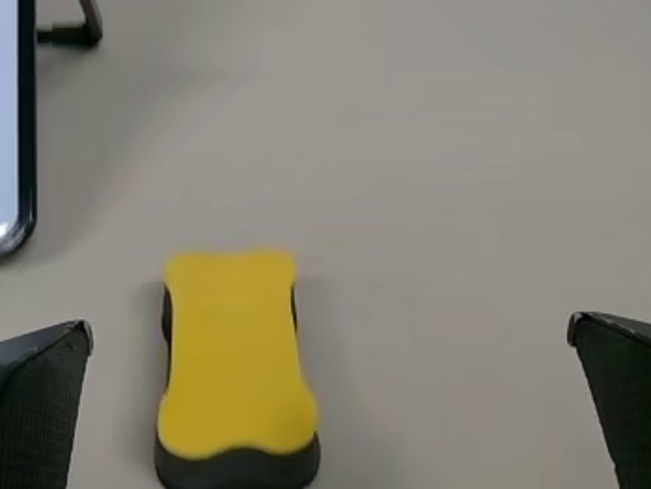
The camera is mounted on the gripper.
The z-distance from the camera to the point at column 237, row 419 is 16.2 centimeters.
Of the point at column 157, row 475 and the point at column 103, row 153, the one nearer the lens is the point at column 157, row 475.
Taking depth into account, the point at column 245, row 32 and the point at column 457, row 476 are 25.7 centimeters apart.
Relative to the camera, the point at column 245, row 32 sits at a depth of 36.3 centimeters.
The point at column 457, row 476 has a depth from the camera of 17.5 centimeters.
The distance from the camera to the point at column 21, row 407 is 7.4 centimeters.
